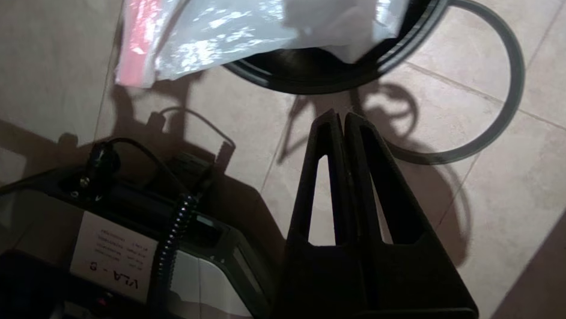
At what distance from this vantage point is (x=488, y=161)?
23.14 inches

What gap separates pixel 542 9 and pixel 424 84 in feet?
0.615

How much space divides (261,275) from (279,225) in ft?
0.601

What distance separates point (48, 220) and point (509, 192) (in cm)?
64.4

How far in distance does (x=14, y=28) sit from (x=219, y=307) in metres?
0.560

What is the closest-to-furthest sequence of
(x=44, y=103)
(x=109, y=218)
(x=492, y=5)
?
(x=109, y=218), (x=492, y=5), (x=44, y=103)

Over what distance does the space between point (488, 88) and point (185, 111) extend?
0.477 metres

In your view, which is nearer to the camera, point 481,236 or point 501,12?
point 501,12

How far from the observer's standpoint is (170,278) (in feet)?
1.483

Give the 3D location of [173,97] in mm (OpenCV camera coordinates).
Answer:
(-176, -102, 646)

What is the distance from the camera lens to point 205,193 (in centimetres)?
61.5

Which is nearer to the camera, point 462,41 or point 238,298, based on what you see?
point 238,298

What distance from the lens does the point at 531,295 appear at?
0.658 metres

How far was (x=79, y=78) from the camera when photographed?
26.09 inches

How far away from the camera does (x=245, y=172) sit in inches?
26.44

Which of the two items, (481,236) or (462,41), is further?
(481,236)

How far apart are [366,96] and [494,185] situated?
0.255 metres

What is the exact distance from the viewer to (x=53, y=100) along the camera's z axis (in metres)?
0.685

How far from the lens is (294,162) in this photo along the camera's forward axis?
2.128 ft

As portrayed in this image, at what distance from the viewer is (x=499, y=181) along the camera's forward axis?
59.6 centimetres

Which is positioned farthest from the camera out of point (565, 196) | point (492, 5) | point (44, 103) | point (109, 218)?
point (44, 103)

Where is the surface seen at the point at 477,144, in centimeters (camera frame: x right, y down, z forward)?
(30.5, -2.3, 58.1)

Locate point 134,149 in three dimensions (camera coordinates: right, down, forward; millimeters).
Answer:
(-253, -18, 689)
